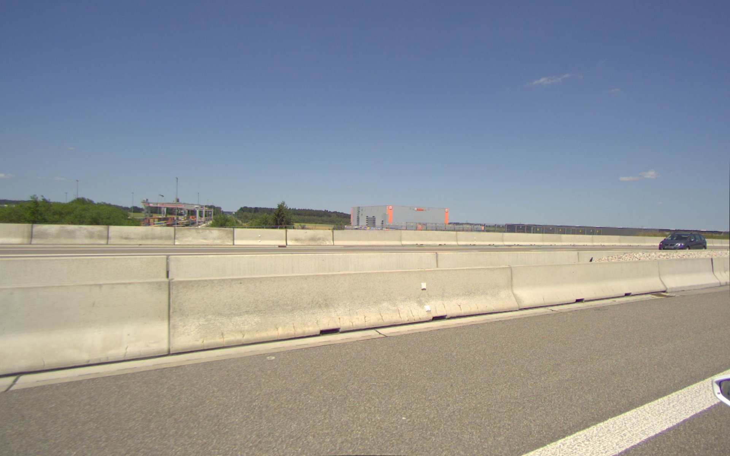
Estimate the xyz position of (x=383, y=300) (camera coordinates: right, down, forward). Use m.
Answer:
(0.24, 1.06, 5.90)

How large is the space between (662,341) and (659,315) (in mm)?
2002

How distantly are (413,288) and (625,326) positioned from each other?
136 inches

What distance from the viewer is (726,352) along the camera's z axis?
4851mm

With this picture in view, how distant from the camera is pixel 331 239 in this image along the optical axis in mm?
27953

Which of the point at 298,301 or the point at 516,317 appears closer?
the point at 298,301

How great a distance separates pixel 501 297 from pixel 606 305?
257cm

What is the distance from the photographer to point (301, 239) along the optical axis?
26.9 meters

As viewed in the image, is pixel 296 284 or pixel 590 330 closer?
pixel 296 284

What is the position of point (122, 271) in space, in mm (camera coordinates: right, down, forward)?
(-4033, 650, 6152)

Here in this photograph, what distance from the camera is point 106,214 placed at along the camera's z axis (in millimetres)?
63499

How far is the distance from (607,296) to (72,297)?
10060 millimetres

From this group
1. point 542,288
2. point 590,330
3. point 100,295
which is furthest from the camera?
point 542,288

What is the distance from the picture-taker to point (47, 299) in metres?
3.85

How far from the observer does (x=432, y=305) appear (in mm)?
6243

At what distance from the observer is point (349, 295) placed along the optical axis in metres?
5.58

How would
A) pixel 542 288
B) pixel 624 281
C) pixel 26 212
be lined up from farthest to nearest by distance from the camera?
pixel 26 212 > pixel 624 281 > pixel 542 288

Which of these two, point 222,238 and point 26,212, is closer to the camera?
point 222,238

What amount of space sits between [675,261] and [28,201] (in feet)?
262

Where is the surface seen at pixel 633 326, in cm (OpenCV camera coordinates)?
(433, 150, 610)

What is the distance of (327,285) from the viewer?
17.9 feet

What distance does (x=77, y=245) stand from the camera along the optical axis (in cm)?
1967

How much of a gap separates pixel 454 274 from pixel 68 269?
627 centimetres
